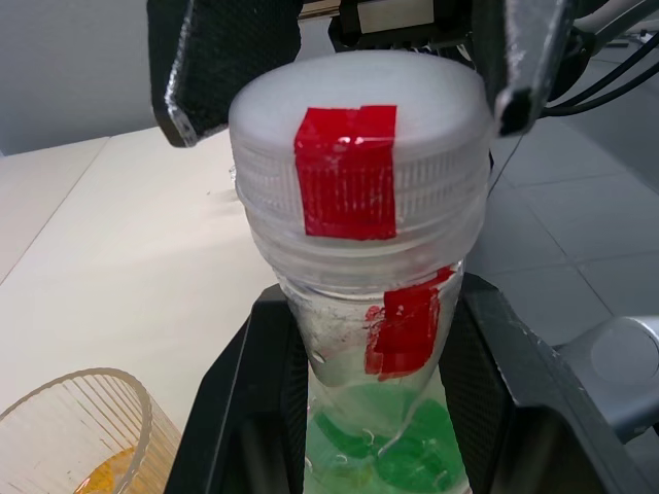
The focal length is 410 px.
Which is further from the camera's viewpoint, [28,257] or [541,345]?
[28,257]

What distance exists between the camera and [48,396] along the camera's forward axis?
0.16m

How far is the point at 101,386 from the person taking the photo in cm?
16.7

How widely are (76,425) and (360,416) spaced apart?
145mm

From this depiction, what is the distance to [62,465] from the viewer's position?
16.4 centimetres

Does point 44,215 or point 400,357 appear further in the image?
point 44,215

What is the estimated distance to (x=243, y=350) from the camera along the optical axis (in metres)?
0.07

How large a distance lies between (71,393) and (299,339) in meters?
0.14

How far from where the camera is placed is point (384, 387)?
0.07 m

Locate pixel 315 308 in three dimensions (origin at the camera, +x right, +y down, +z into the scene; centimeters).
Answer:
(-0.2, 1.0, 6.4)

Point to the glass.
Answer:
(62, 423)

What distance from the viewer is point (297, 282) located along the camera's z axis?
0.06 m

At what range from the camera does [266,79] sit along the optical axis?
61 mm

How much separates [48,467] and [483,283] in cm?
18.2

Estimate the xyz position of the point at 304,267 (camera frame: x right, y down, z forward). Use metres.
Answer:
(-0.003, 0.003, 0.058)

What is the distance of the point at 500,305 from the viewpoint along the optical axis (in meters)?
0.07

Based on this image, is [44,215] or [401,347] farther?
[44,215]
